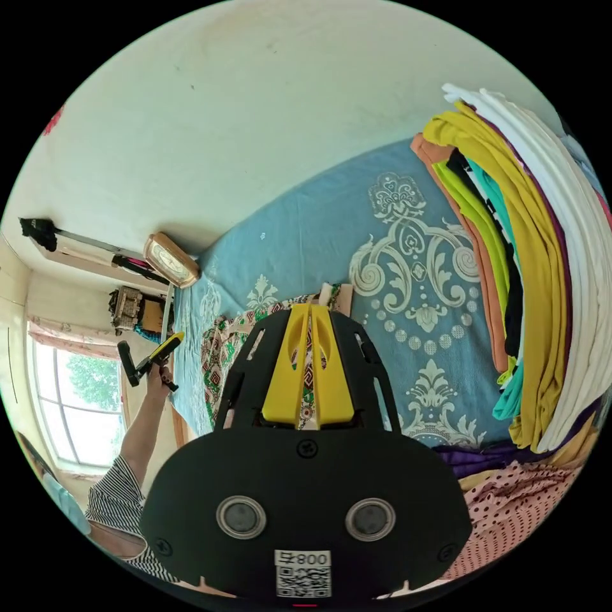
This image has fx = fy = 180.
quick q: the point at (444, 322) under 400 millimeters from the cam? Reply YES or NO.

YES

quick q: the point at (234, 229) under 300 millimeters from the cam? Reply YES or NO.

NO

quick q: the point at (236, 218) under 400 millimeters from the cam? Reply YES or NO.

NO

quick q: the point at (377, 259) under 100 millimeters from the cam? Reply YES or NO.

NO

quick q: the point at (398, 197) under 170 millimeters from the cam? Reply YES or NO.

NO

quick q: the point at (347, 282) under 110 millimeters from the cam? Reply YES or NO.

NO

